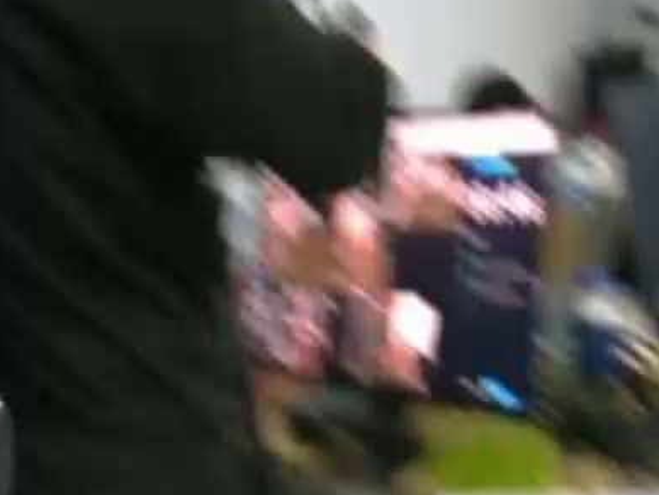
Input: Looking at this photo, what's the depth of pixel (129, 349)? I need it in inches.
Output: That's 29.6 in.
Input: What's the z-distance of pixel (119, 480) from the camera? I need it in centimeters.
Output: Depth: 75.0 cm.
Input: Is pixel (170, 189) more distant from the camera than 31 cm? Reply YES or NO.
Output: YES
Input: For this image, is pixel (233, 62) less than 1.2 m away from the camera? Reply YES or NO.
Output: YES
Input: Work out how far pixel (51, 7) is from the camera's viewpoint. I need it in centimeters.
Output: About 68.0 cm from the camera.
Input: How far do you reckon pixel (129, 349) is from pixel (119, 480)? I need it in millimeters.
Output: My estimate is 93 mm.
